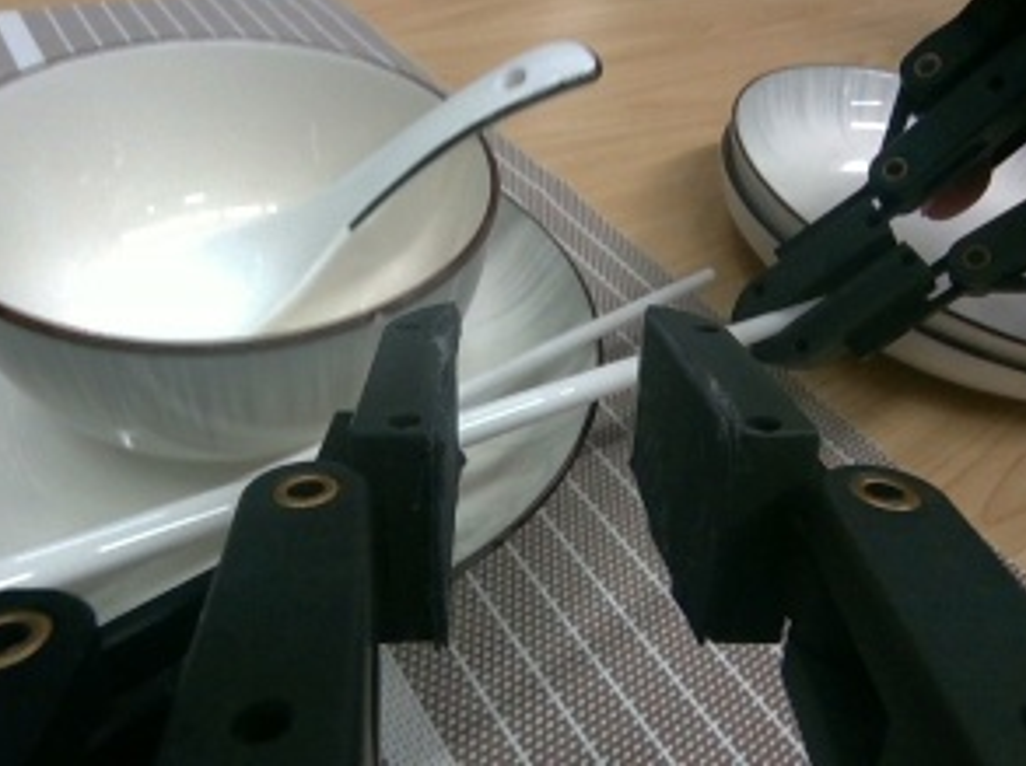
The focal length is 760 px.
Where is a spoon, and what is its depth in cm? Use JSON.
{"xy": [292, 243], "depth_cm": 18.5}
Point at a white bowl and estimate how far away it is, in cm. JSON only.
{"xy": [803, 155], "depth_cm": 31.2}
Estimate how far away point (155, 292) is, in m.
0.18
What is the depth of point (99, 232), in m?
0.18
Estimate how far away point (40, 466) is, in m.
0.17
